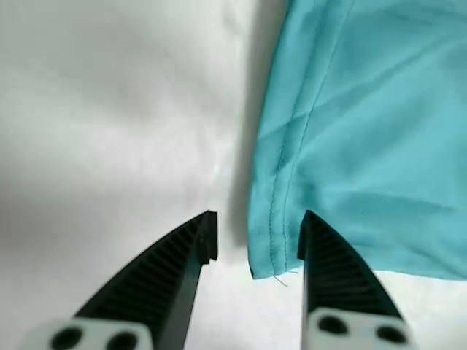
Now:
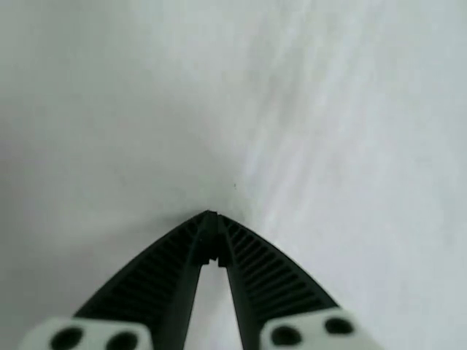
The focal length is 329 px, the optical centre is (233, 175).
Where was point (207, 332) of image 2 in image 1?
[191, 330]
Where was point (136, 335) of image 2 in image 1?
on the gripper
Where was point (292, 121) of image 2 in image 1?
[222, 227]
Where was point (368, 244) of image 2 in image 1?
[279, 280]
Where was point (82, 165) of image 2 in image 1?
[92, 263]
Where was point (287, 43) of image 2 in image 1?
[210, 188]
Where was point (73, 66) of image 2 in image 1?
[69, 214]
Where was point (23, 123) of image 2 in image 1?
[45, 247]
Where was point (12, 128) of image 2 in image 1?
[39, 250]
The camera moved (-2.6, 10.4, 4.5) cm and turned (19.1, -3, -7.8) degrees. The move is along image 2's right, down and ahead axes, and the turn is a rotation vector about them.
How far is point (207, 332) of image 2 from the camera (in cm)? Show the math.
In image 1: (191, 330)
Lens distortion: small
Without the rotation = (191, 330) rotated by (-19.1, 3, 7.8) degrees = (166, 485)
Shift in y = 485 - 332 = 153 px
Pixels from centre = 485 - 175 = 310 px
Depth = (focal length * move down - pixels from centre * move ahead) / shift = (329 * 10.4 - 310 * 4.5) / 153 = (3421.6 - 1395) / 153 = 2026.6 / 153 = 13.2 cm
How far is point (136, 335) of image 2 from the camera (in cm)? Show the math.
In image 1: it moves with the camera, so can't triangulate
Depth ≈ 7.2 cm
